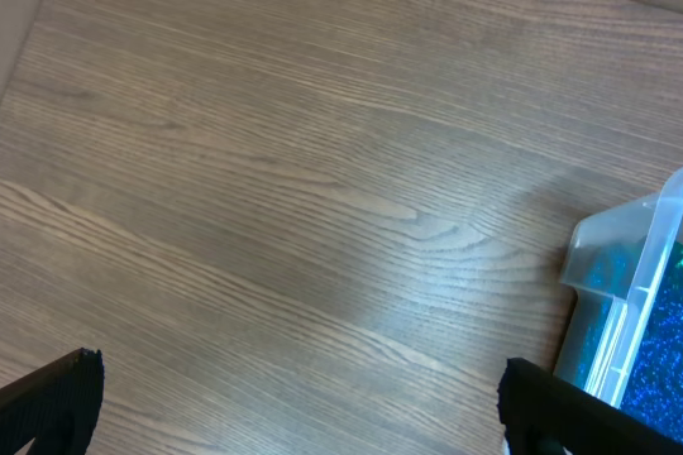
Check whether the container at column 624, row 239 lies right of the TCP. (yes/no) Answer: Yes.
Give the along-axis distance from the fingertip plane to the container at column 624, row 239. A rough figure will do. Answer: 18 cm.
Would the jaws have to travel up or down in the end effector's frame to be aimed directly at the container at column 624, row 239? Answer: Down.
